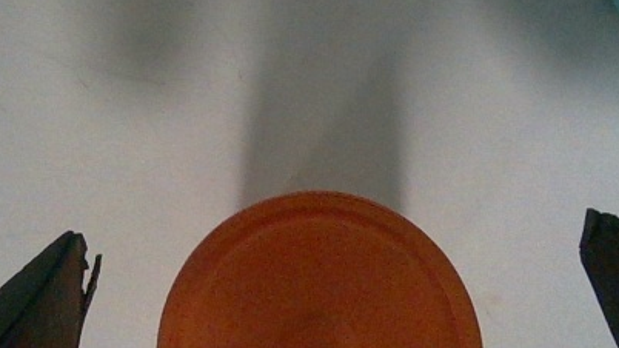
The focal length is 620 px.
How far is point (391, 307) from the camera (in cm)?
8.4
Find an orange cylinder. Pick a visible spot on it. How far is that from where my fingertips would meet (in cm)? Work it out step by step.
Where the fingertips would meet: pixel (307, 237), depth ~ 10.0 cm
Orange cylinder: pixel (322, 333), depth ~ 8.4 cm
Forward = object depth - fingertip depth = 8.4 - 10.0 = -1.6 cm
Right of the fingertips ~ 0.1 cm
Down from the fingertips ~ 1.0 cm
Total distance = sqrt(forward**2 + right**2 + down**2) = sqrt((-1.6)**2 + 0.1**2 + 1.0**2) = 1.9 cm
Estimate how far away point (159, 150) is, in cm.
16.9
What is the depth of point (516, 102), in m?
0.168
